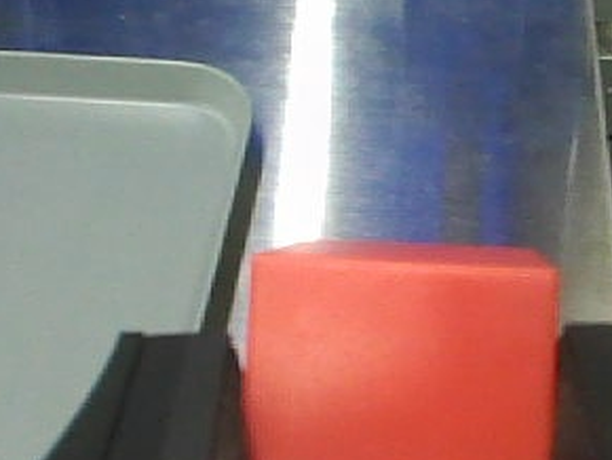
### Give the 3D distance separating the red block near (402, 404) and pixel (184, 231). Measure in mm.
279 mm

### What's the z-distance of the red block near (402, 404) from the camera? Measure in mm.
110 mm

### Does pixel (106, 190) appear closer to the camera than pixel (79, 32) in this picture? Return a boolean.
true

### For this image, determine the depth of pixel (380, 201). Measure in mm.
397 mm

